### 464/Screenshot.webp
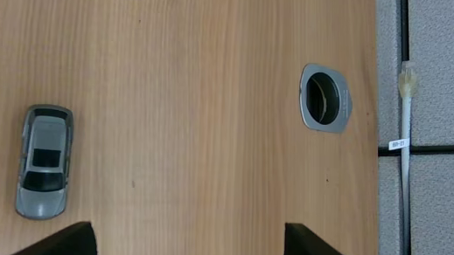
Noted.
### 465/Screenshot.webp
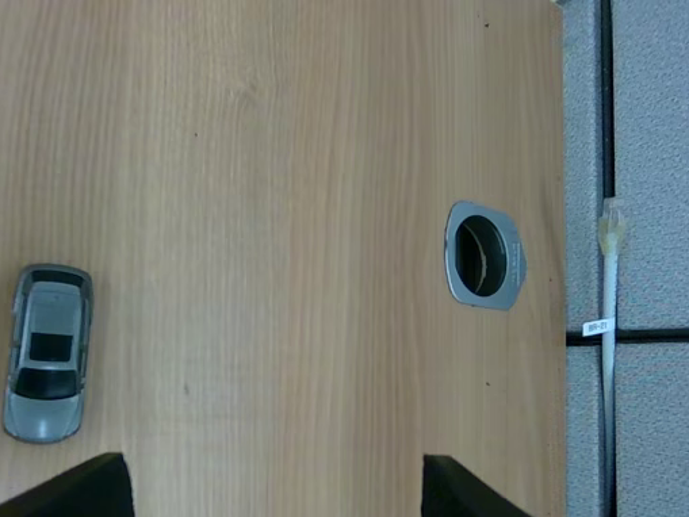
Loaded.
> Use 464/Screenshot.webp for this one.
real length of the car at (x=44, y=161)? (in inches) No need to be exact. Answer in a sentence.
The overall length of the car at (x=44, y=161) works out to 3in.
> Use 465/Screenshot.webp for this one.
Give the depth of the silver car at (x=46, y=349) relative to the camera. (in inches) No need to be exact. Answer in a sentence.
The camera sees the silver car at (x=46, y=349) at a depth of 8in.
